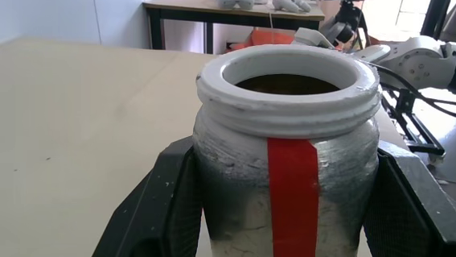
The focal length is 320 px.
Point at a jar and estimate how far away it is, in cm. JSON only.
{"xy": [286, 133], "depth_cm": 6.4}
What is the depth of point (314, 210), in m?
0.07
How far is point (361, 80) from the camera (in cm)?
7.2
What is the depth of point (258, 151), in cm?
6.6
